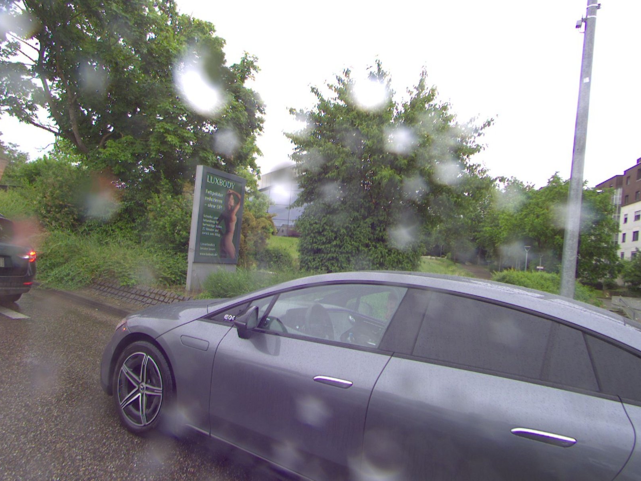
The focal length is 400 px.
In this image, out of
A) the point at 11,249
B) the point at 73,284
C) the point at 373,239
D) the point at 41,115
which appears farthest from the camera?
the point at 41,115

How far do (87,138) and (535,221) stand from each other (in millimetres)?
37447

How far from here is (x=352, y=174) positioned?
25.7 ft

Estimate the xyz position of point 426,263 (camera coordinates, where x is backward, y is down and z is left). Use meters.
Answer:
(-8.26, 0.46, -2.16)

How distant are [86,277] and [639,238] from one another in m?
67.6

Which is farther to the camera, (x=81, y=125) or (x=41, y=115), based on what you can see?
(x=41, y=115)

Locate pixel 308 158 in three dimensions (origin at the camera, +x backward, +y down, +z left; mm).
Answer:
(-7211, -1429, 226)

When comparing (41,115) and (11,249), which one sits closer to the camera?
(11,249)

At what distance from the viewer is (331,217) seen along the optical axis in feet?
24.7

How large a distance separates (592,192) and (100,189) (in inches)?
1713

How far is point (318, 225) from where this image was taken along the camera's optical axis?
7.60 meters

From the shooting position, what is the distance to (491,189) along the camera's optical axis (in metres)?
7.35

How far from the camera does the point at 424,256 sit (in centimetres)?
831

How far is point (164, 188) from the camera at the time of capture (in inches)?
397

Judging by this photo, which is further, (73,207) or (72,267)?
(73,207)

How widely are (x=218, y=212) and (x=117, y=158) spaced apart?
12.0ft

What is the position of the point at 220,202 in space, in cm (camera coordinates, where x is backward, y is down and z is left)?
(-852, -79, 219)

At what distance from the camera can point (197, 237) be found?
8.04 metres

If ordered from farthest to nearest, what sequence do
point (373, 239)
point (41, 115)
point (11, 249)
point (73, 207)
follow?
point (41, 115)
point (73, 207)
point (373, 239)
point (11, 249)

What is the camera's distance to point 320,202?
28.3ft

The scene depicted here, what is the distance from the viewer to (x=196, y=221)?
8020 millimetres

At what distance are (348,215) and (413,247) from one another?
1556 millimetres

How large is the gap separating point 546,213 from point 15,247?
41.3m
